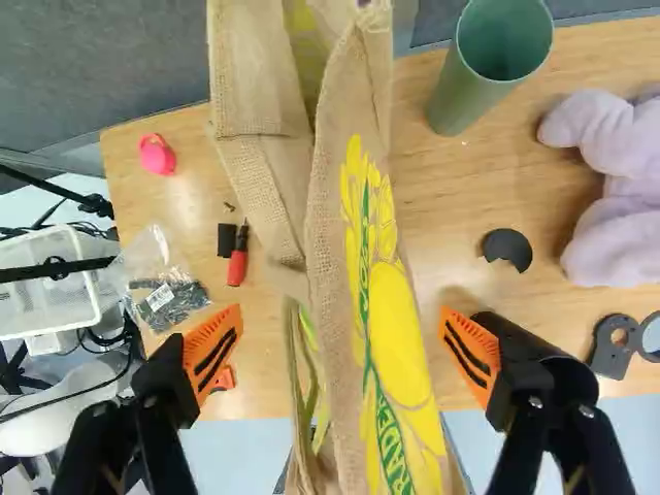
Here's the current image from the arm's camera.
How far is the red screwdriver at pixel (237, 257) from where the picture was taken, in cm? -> About 43.4cm from the camera.
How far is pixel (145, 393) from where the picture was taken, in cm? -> About 10.2cm from the camera.
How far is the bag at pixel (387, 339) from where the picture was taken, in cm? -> About 25.2cm from the camera.
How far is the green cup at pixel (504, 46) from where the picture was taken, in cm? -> About 26.0cm from the camera.
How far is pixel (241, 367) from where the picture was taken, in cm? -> About 48.4cm from the camera.
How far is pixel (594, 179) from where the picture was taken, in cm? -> About 36.5cm from the camera.
